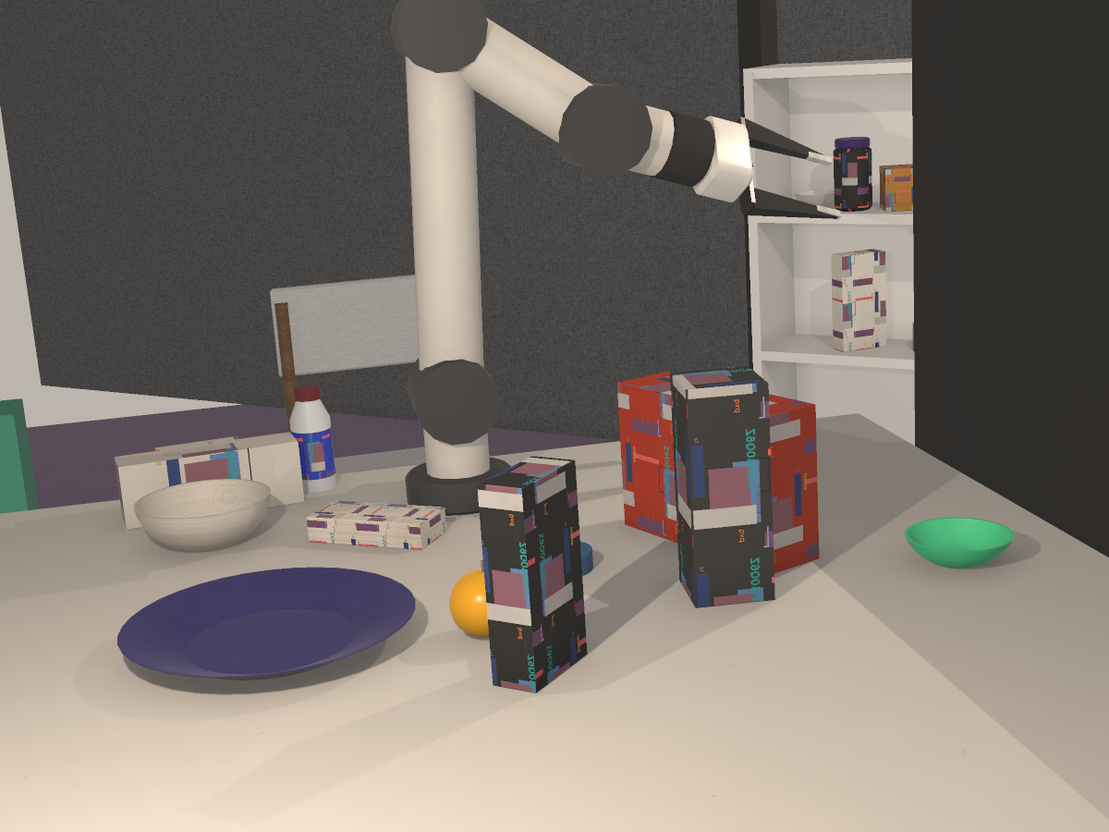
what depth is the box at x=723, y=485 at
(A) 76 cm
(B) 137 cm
(B)

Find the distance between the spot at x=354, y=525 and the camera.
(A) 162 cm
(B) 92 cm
(A)

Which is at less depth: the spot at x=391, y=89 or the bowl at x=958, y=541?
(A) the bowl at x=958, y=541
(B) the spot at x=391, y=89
(A)

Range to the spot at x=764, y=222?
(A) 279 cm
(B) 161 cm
(A)

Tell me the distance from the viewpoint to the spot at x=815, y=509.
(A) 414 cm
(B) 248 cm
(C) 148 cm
(C)

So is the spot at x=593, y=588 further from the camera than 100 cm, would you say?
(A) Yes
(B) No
(A)

